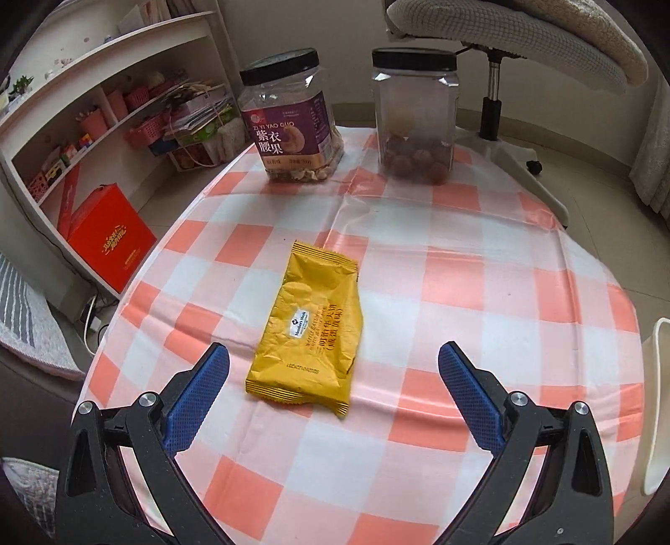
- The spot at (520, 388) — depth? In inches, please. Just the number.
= 6
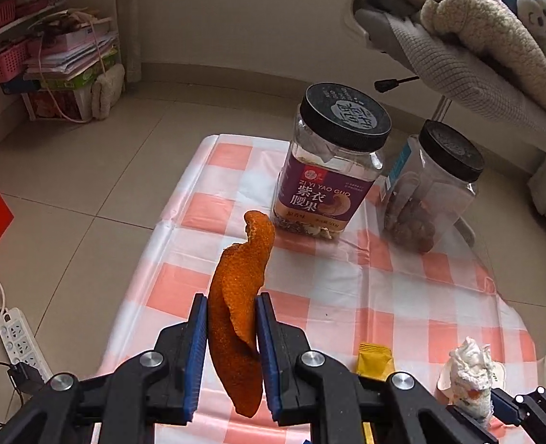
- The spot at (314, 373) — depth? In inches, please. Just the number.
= 3
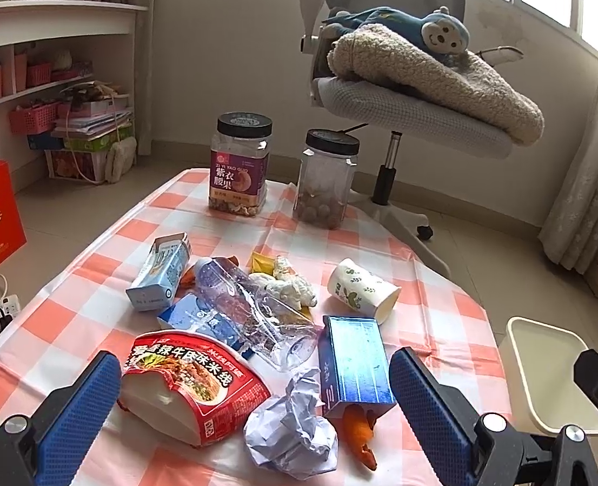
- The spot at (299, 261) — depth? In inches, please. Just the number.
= 20
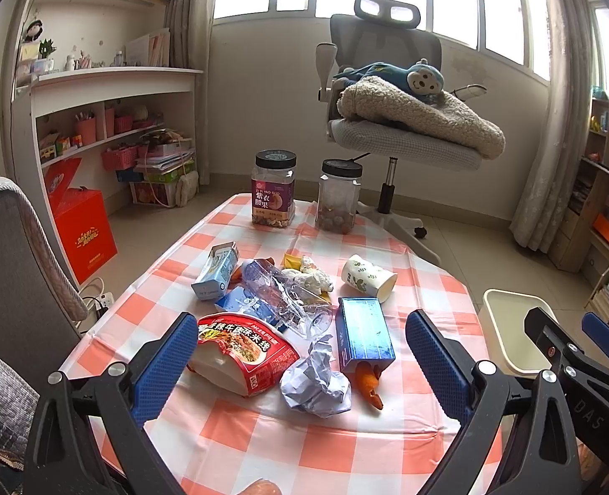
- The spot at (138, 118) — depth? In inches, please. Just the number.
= 42
